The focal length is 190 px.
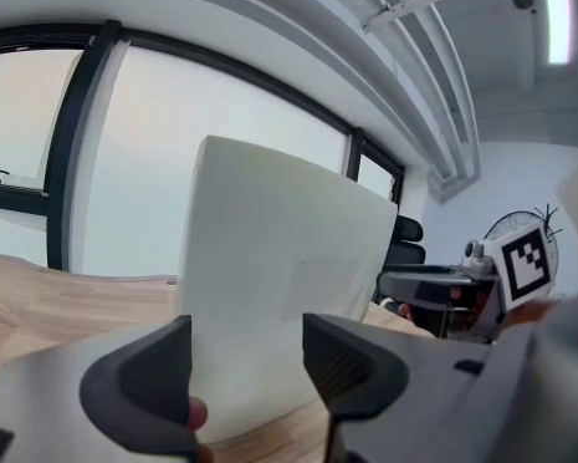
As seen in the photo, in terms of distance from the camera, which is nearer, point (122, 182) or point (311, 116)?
point (122, 182)

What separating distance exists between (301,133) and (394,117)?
732 millimetres

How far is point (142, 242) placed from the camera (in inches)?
28.56

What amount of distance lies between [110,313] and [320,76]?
1295 millimetres

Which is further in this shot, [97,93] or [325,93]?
[325,93]

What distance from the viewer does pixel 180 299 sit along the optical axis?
0.095 meters

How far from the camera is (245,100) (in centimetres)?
89.0

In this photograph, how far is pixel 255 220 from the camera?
10.2 centimetres

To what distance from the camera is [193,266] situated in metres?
0.096

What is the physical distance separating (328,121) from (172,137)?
1.047 metres

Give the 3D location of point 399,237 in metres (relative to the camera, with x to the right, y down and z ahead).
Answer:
(0.839, 0.046, 1.378)

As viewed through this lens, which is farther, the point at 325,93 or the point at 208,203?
the point at 325,93

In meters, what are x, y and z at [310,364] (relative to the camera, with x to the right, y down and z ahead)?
(0.013, 0.065, 0.083)

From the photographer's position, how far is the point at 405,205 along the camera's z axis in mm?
1926

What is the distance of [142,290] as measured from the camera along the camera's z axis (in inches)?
15.99

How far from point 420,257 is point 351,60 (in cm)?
144.8

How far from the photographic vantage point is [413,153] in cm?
154.9

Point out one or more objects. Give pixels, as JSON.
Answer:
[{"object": "box", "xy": [280, 279]}]
